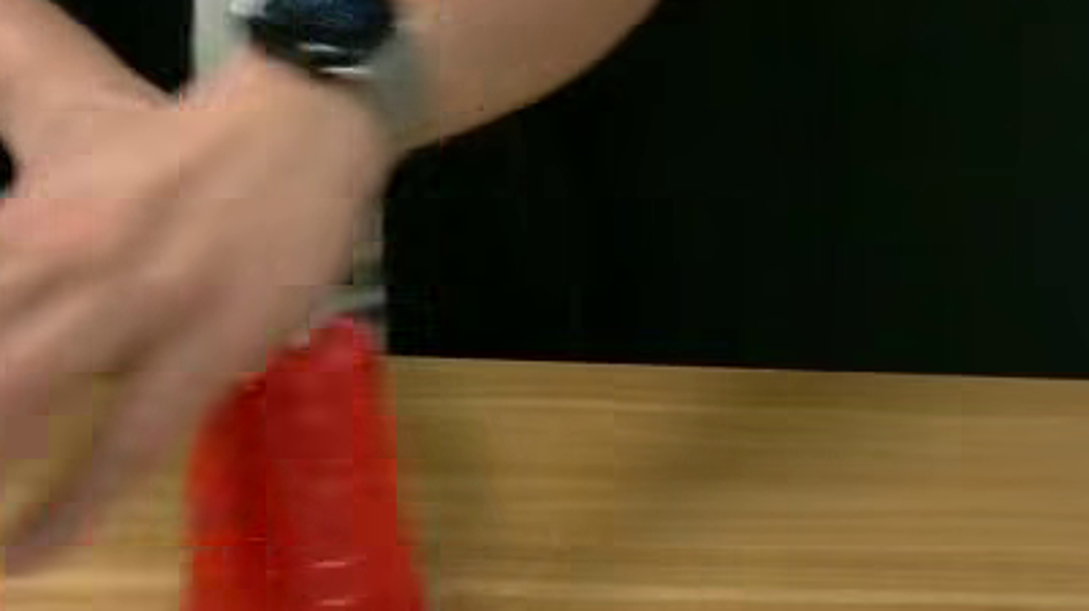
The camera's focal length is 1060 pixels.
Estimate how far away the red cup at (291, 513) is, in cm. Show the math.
Real size ≈ 7.1 cm
Opposite edges: (193, 532), (395, 493)
Size in pixels = √((395 - 193)² + (532 - 493)²) = 206 px
Distance = focal length · real size / size in pixels = 1060 · 7.1 / 206 = 36.5 cm
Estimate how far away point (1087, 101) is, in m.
0.907
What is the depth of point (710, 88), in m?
0.847
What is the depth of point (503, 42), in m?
0.384
